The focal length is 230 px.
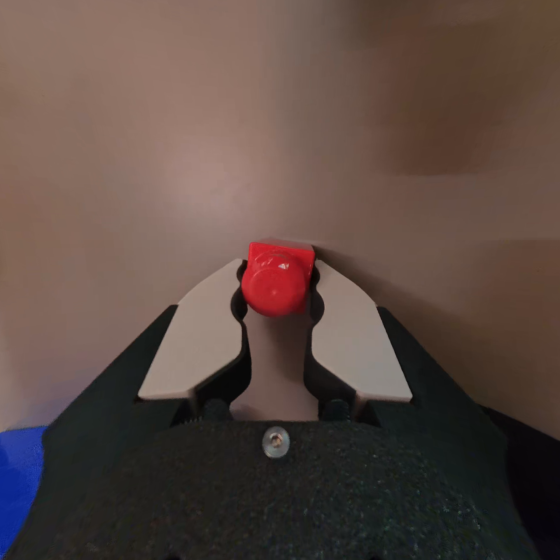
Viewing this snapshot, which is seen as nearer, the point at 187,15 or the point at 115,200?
the point at 187,15

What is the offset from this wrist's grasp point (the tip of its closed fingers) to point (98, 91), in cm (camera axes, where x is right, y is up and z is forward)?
(-11.8, 11.5, 1.1)

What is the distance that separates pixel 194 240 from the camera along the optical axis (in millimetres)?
162

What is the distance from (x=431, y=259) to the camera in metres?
0.132

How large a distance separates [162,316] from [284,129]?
12.0 centimetres

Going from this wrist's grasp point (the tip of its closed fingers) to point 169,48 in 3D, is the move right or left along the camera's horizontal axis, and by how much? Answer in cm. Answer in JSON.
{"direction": "left", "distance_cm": 6.4}

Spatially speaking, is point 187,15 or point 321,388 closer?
point 321,388

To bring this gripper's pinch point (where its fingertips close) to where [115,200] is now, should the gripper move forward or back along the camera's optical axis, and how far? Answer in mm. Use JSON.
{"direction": "forward", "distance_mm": 25}

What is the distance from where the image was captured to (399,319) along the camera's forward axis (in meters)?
0.142

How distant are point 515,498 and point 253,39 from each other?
11.48 inches

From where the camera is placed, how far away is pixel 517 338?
130mm

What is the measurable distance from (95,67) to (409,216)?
0.713ft

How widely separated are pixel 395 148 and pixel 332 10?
7.5cm

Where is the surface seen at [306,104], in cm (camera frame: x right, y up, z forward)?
(1.5, 9.7, 13.0)

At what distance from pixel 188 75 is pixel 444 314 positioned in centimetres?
20.7

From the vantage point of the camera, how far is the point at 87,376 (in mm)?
212

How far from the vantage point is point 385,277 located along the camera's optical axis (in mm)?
139

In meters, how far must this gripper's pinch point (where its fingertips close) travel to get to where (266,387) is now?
0.094

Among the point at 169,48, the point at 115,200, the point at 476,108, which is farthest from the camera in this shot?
the point at 115,200

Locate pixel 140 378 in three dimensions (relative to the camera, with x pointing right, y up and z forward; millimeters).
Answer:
(-39, -27, 65)

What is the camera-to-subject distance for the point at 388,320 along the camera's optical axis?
0.087 meters

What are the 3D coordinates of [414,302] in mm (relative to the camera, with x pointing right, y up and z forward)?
(79, -13, 139)

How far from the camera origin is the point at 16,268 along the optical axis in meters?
0.204

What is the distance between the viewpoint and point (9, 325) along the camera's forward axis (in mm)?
221

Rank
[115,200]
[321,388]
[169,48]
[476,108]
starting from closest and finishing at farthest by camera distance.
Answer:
[321,388] < [476,108] < [169,48] < [115,200]

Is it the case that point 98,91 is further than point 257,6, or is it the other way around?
point 98,91

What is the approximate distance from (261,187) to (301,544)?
14.7 cm
